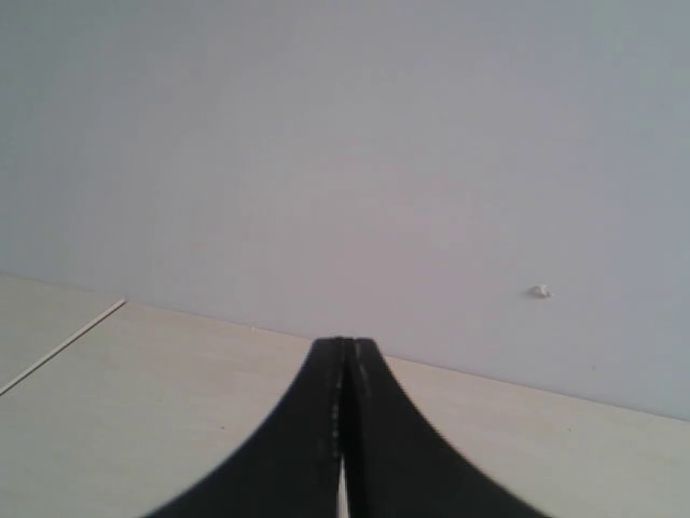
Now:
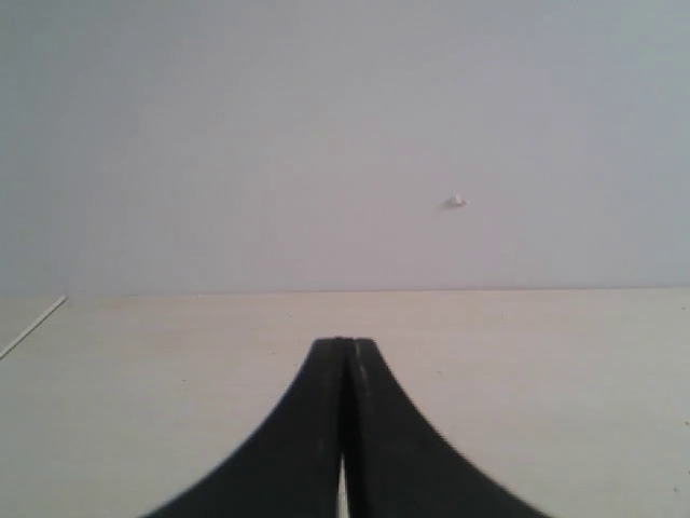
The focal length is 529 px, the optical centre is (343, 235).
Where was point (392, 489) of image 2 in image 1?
on the gripper
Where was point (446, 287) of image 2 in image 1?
[510, 379]
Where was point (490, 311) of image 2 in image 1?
[556, 420]
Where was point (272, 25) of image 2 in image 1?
[386, 78]
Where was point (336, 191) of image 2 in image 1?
[415, 255]
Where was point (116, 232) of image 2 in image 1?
[186, 249]
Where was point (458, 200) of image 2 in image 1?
[542, 290]
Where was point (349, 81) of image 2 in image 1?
[454, 148]
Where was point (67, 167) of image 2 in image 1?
[153, 177]
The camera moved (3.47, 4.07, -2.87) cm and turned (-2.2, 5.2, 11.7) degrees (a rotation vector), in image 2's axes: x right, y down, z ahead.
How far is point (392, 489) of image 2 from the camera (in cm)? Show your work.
In image 1: it moves with the camera, so can't triangulate
Depth ≈ 6.4 cm
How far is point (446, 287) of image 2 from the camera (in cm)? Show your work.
In image 1: (510, 379)
Lens distortion: small
Without the rotation = (510, 379) rotated by (2.2, -5.2, -11.7) degrees = (480, 323)
Parallax in y = 323 − 287 = 36 px
Pixels from centre = 323 − 235 = 88 px
Depth = (focal length × move down − pixels from centre × move ahead) / parallax = (529 × 4.07 − 88 × (-2.87)) / 36 = (2153.03 − (-252.56)) / 36 = 2405.59 / 36 = 66.8 cm
